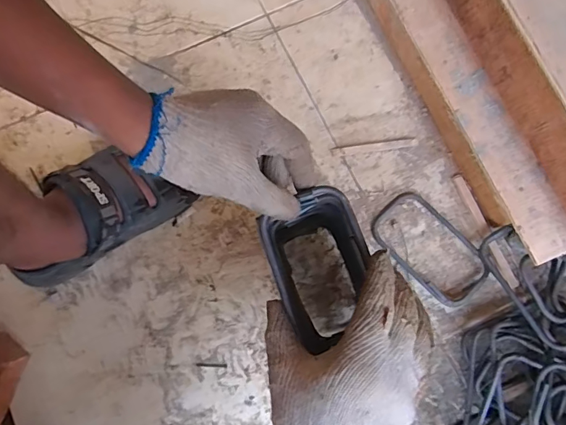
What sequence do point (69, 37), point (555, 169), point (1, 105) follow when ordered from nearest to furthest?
point (69, 37), point (555, 169), point (1, 105)

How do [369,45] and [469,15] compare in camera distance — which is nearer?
[469,15]

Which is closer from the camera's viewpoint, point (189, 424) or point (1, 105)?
point (189, 424)

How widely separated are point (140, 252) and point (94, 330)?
109 mm

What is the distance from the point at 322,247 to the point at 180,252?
0.18 metres

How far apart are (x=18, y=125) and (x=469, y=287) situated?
2.065ft

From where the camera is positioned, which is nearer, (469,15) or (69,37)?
(69,37)

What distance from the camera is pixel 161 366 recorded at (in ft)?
1.81

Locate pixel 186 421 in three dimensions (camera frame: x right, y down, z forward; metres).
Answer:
(-0.115, 0.247, 0.541)

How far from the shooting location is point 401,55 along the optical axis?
60.1cm

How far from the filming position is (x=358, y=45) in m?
0.62

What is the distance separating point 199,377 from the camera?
21.65 inches

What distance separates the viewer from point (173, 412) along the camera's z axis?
1.781ft

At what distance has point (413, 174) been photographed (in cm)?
58.6

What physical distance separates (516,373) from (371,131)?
0.35 metres

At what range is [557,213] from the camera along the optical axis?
0.51 m

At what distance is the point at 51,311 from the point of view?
0.56 m

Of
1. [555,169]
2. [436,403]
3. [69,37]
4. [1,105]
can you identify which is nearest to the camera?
[69,37]

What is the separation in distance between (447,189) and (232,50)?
35.4 centimetres

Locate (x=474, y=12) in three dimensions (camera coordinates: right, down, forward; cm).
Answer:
(22.4, -23.4, 50.7)

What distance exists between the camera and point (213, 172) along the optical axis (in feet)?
1.06

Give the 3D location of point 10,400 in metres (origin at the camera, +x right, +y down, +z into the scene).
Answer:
(-0.326, 0.224, 0.548)

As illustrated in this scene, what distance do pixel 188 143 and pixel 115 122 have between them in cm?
5.1
